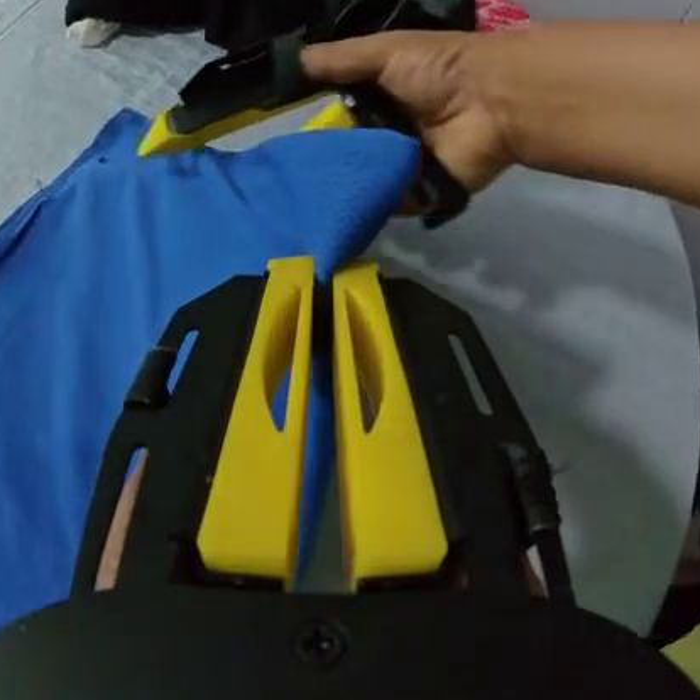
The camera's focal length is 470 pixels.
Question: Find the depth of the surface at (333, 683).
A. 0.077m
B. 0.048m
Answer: B

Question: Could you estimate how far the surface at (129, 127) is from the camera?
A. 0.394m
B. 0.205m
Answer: A

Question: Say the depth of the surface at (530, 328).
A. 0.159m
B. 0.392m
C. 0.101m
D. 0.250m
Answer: B

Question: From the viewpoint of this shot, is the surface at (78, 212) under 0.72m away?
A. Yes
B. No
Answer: A

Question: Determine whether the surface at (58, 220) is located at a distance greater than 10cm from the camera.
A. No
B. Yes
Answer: B

